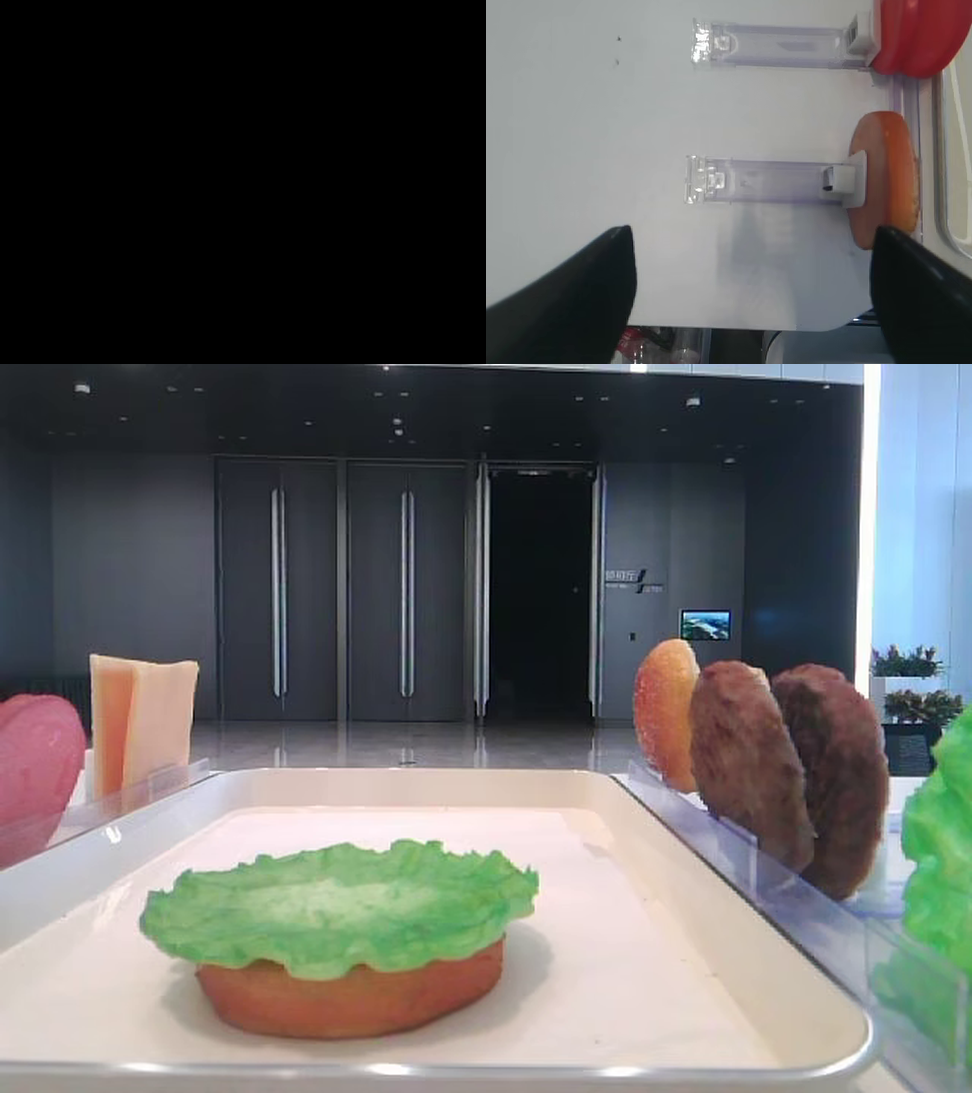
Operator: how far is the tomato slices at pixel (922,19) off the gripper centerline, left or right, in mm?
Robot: Right by 115 mm.
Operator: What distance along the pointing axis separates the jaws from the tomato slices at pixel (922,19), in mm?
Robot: About 179 mm.
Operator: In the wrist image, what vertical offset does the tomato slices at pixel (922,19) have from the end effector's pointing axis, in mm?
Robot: Up by 52 mm.
